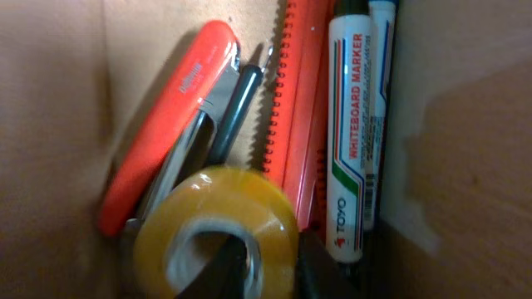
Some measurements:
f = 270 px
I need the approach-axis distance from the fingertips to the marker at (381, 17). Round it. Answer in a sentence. The approach-axis offset between the TCP and the marker at (381, 17) is 5 centimeters.
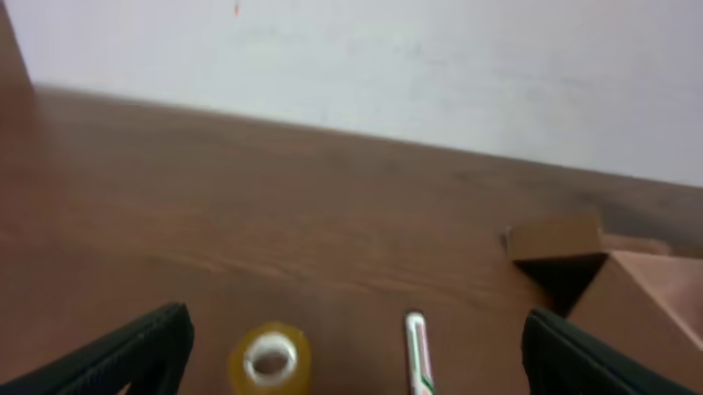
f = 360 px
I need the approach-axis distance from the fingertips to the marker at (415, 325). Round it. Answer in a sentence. The approach-axis offset between the TCP and the marker at (415, 325) is 14 centimeters.
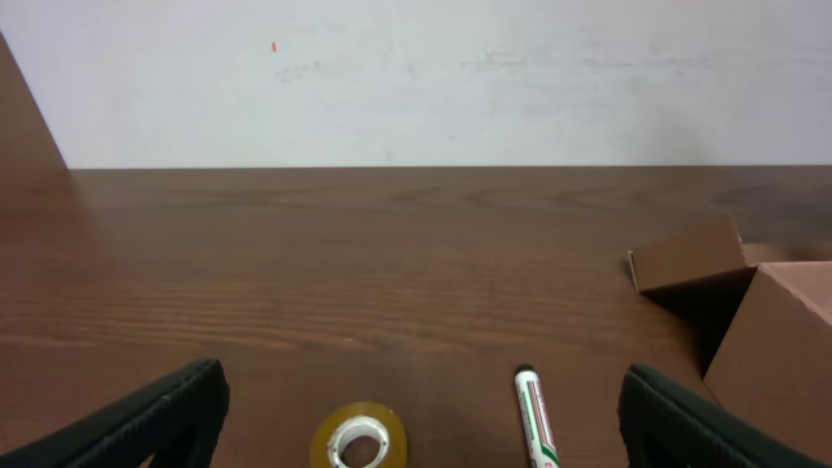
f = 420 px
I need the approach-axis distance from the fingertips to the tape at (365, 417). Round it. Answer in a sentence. The approach-axis offset between the TCP and the tape at (365, 417) is 11 centimeters.
